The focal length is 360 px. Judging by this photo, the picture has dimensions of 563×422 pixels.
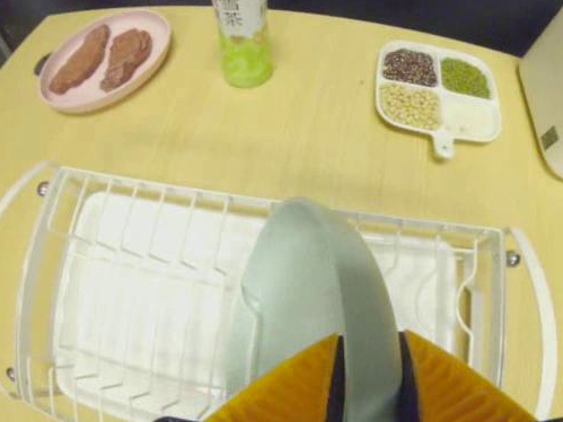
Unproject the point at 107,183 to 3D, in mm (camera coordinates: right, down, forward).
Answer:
(-199, -32, 376)

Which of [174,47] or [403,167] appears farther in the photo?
[174,47]

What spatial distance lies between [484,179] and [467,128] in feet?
0.26

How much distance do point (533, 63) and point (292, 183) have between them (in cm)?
39.5

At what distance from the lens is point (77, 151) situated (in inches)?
16.10

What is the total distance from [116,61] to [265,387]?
1.747ft

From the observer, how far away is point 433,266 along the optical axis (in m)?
0.34

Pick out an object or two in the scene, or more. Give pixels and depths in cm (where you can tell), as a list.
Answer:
- pale grey-green plate (309, 288)
- green drink bottle (238, 12): 32.7 cm
- table (275, 131): 41.0 cm
- white wire dish rack (140, 313)

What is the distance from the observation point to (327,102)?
1.408 ft

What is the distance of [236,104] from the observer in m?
0.43

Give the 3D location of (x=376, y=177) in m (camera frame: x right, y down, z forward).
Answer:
(0.102, -0.041, 0.383)

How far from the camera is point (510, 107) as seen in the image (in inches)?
16.79

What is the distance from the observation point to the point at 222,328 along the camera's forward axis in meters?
0.32

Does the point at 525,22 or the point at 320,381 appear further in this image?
the point at 525,22

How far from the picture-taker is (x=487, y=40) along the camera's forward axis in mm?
511

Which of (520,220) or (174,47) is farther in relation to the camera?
(174,47)

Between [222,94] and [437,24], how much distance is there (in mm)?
404

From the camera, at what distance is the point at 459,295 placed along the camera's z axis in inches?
12.85
